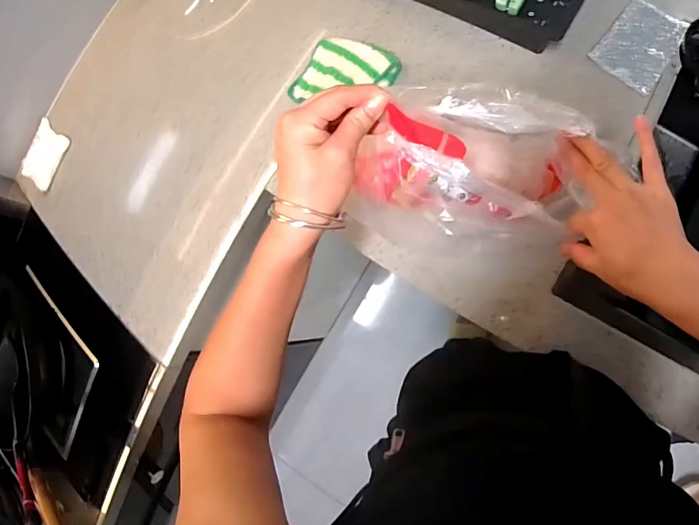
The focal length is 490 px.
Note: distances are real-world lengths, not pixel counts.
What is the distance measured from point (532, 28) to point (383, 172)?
1.218ft

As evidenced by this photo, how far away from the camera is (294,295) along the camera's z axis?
382 millimetres

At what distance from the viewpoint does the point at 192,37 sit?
29.95 inches

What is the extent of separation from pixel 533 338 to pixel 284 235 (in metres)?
0.36

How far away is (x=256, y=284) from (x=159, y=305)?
426 mm

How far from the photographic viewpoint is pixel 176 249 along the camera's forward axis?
0.72m

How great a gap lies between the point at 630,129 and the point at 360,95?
402 millimetres

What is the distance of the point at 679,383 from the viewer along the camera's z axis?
495mm

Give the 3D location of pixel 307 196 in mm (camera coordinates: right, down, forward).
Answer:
(-30, -46, 345)

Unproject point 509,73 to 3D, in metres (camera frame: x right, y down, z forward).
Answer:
(0.210, -0.253, 0.597)

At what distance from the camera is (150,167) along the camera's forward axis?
761mm

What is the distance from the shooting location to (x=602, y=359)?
533 millimetres

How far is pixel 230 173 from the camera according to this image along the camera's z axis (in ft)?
2.37

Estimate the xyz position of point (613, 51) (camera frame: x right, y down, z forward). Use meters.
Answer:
(0.352, -0.283, 0.548)

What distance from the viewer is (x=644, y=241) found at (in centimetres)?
31.3

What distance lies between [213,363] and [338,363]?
1.13 metres

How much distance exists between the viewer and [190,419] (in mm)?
376
